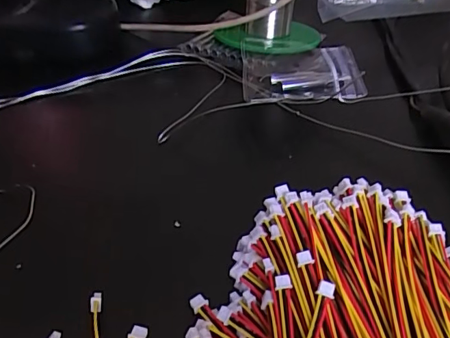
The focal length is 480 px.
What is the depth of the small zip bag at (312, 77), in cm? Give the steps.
Opposite edges: (242, 75), (362, 74)
Physical size: about 6.9 cm
Size in pixels = sqrt((362 - 242)^2 + (75 - 74)^2) = 120 px
Depth = focal length * physical size / size in pixels = 480 * 6.9 / 120 = 27.6 cm
